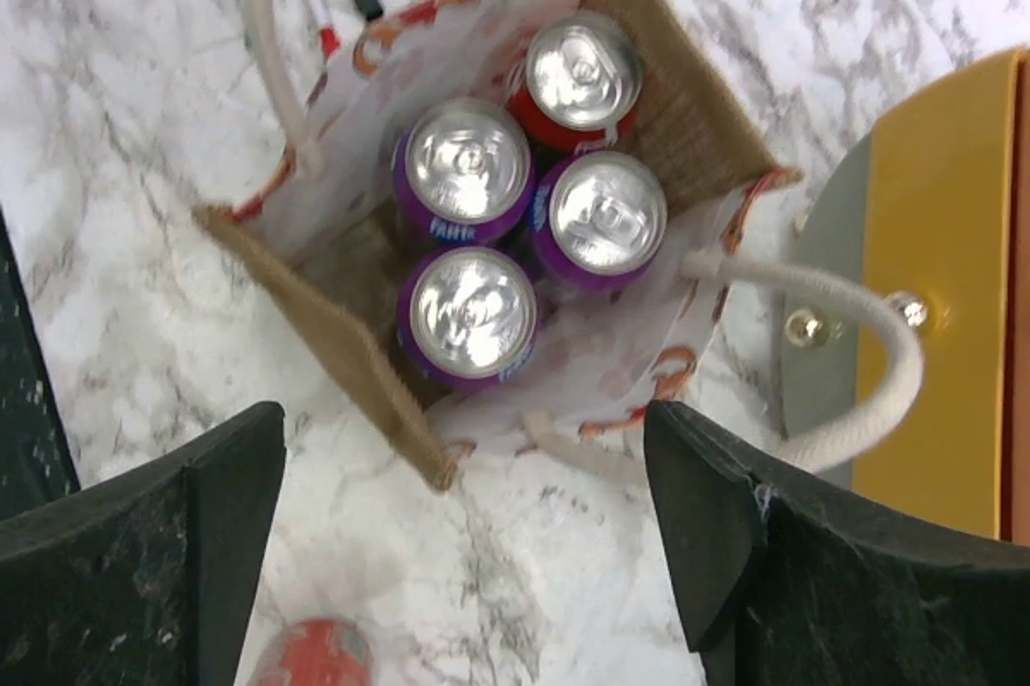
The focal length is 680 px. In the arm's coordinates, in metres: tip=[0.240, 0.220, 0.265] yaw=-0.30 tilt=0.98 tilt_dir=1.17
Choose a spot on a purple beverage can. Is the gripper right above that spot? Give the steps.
Purple beverage can: at (467, 304)
Spot straight below the gripper: (428, 404)
Gap right in the picture ≈ 0.017 m
Gap up in the picture ≈ 0.042 m
Picture right, in the arm's axes = (cos(yaw), sin(yaw)) = (cos(-0.30), sin(-0.30)) = (0.955, -0.296)
Picture up, in the arm's axes = (-sin(yaw), cos(yaw)) = (0.296, 0.955)
Move = gap right × picture right + gap up × picture up = 0.017 × (0.955, -0.296) + 0.042 × (0.296, 0.955) = (0.029, 0.035) m
New position = tip + move = (0.240, 0.220) + (0.029, 0.035) = (0.269, 0.255) m
Length of the move = √(0.029² + 0.035²) = 0.045 m
Lined up (within 0.02 m)? 0.045 ≥ 0.02, so no
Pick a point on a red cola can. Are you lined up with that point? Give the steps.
Red cola can: at (574, 93)
Spot straight below the gripper: (428, 404)
Gap right in the picture ≈ 0.065 m
Gap up in the picture ≈ 0.138 m
Picture right, in the arm's axes = (cos(yaw), sin(yaw)) = (cos(-0.30), sin(-0.30)) = (0.955, -0.296)
Picture up, in the arm's axes = (-sin(yaw), cos(yaw)) = (0.296, 0.955)
Move = gap right × picture right + gap up × picture up = 0.065 × (0.955, -0.296) + 0.138 × (0.296, 0.955) = (0.103, 0.113) m
New position = tip + move = (0.240, 0.220) + (0.103, 0.113) = (0.343, 0.333) m
Length of the move = √(0.103² + 0.113²) = 0.153 m
Lined up (within 0.02 m)? 0.153 ≥ 0.02, so no
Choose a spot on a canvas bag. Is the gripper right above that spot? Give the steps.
Canvas bag: at (315, 235)
Spot straight below the gripper: (428, 404)
Gap right in the picture ≈ -0.053 m
Gap up in the picture ≈ 0.084 m
Picture right, in the arm's axes = (cos(yaw), sin(yaw)) = (cos(-0.30), sin(-0.30)) = (0.955, -0.296)
Picture up, in the arm's axes = (-sin(yaw), cos(yaw)) = (0.296, 0.955)
Move = gap right × picture right + gap up × picture up = -0.053 × (0.955, -0.296) + 0.084 × (0.296, 0.955) = (-0.026, 0.096) m
New position = tip + move = (0.240, 0.220) + (-0.026, 0.096) = (0.214, 0.316) m
Length of the move = √((-0.026)² + 0.096²) = 0.099 m
Lined up (within 0.02 m)? 0.099 ≥ 0.02, so no
